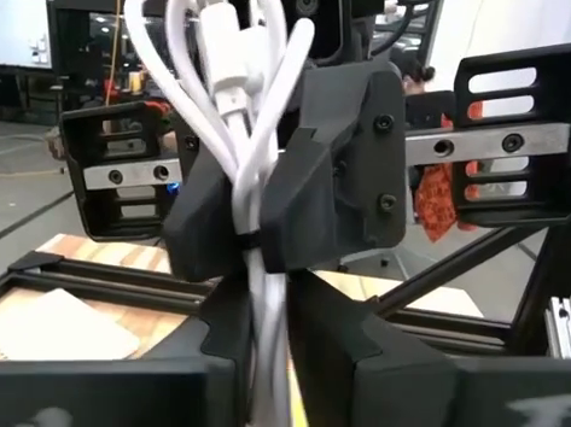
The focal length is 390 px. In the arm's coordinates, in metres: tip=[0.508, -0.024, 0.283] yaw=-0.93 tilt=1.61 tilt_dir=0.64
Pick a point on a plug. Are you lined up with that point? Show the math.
Plug: pixel (231, 53)
Where the gripper would land if it went straight down: (268, 281)
Gap right in the image: about -0.017 m
Gap up in the image: about 0.001 m
Image right, in the arm's axes = (cos(yaw), sin(yaw)) = (cos(-0.93), sin(-0.93)) = (0.598, -0.802)
Image up, in the arm's axes = (-sin(yaw), cos(yaw)) = (0.802, 0.598)
Move = gap right * image right + gap up * image up = -0.017 * (0.598, -0.802) + 0.001 * (0.802, 0.598) = (-0.009, 0.014) m
New position = tip + move = (0.508, -0.024) + (-0.009, 0.014) = (0.499, -0.010) m
Distance to move = sqrt((-0.009)^2 + 0.014^2) = 0.017 m
Lined up (within 0.02 m)? 0.017 < 0.02, so yes
